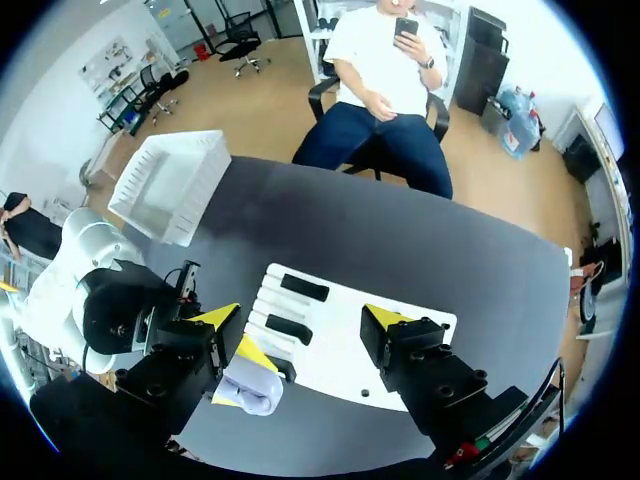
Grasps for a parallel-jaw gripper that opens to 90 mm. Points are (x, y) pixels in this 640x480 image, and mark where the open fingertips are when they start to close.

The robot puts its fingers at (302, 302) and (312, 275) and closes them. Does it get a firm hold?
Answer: Yes

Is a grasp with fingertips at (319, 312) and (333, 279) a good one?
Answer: Yes

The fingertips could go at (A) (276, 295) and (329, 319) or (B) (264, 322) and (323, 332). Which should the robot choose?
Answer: B

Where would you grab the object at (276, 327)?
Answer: [[287, 340], [297, 314]]

